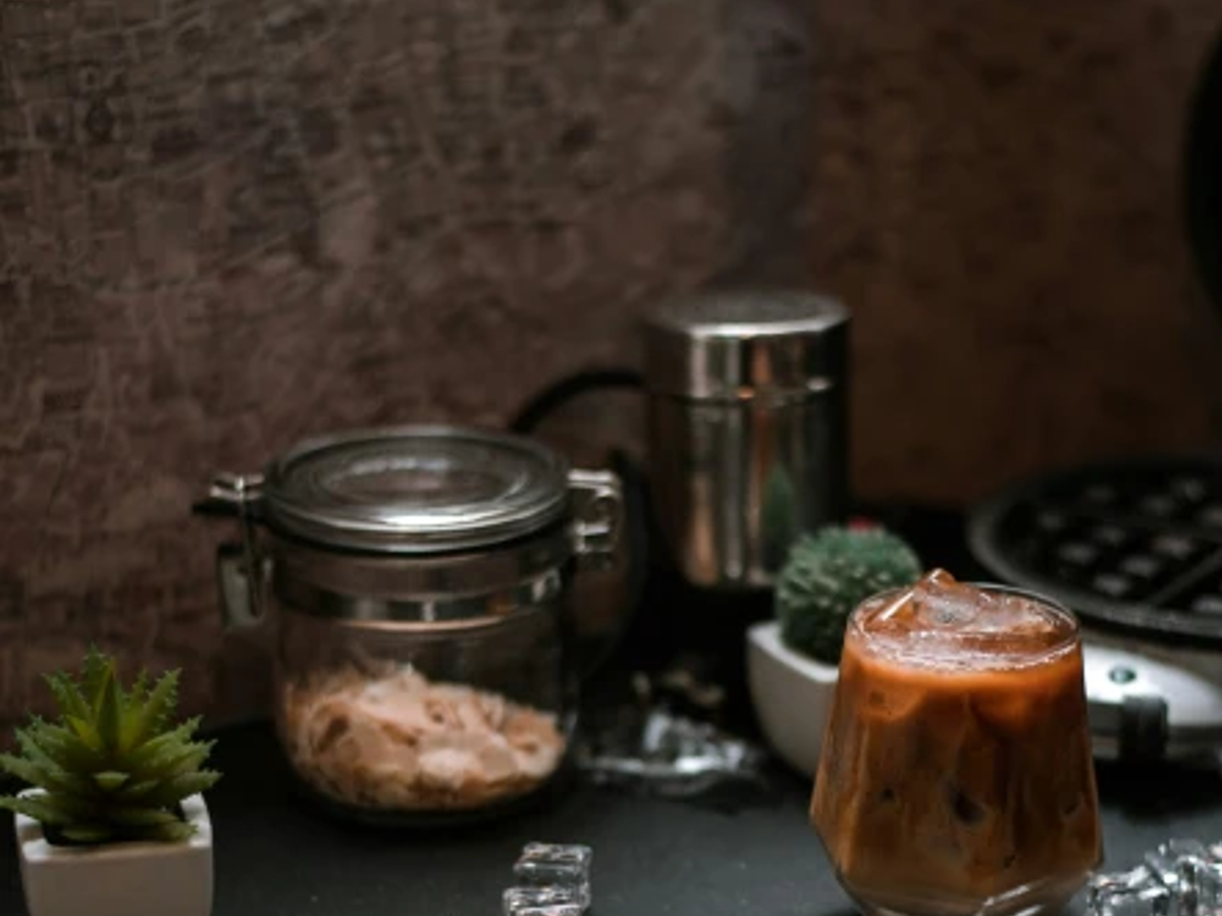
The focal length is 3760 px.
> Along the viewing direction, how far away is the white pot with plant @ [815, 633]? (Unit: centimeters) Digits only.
122
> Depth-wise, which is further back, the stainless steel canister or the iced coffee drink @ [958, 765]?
stainless steel canister
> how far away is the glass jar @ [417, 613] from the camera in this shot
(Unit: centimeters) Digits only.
118
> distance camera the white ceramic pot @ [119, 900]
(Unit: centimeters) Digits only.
109
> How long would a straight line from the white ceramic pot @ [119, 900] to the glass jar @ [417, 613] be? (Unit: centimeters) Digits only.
15
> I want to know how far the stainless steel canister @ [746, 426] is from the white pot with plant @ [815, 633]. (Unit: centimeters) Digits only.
9
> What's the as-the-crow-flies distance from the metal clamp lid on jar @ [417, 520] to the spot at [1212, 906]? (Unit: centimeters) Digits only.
27
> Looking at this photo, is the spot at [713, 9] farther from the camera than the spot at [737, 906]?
Yes.
